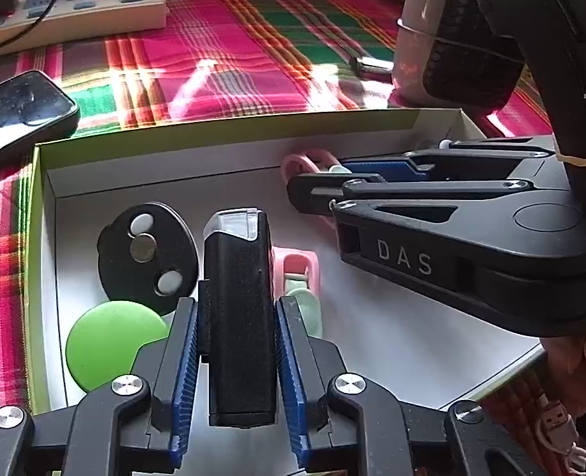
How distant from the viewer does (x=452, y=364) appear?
16.1 centimetres

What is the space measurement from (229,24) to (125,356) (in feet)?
1.030

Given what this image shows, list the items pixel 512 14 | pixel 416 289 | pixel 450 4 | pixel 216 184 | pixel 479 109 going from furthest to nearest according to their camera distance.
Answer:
pixel 479 109 > pixel 450 4 > pixel 216 184 > pixel 416 289 > pixel 512 14

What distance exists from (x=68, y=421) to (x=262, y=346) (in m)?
0.054

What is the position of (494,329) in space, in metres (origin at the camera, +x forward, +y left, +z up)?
(0.177, -0.103, -0.047)

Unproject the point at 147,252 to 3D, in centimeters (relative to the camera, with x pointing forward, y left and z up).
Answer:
(13.9, 5.3, -0.6)

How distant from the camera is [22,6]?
24.1 centimetres

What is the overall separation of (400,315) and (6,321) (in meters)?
0.169

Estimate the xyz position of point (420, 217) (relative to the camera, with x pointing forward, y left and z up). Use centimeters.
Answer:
(10.9, -3.7, 0.5)

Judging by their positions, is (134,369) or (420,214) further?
(420,214)

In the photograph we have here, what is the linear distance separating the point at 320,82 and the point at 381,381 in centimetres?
21.3

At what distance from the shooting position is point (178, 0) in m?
0.336

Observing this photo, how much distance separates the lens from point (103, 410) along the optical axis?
0.220 ft

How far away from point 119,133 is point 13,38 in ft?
0.660

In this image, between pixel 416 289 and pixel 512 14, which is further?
pixel 416 289

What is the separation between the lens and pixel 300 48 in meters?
0.312

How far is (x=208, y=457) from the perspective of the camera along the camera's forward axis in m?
0.118

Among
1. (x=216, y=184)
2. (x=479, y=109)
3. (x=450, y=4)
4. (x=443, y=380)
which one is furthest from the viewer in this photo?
(x=479, y=109)

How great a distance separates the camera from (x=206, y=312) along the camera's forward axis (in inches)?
4.31

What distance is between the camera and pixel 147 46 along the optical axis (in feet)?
0.867

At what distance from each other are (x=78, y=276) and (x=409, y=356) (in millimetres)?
142

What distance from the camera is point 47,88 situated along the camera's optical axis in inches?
7.75
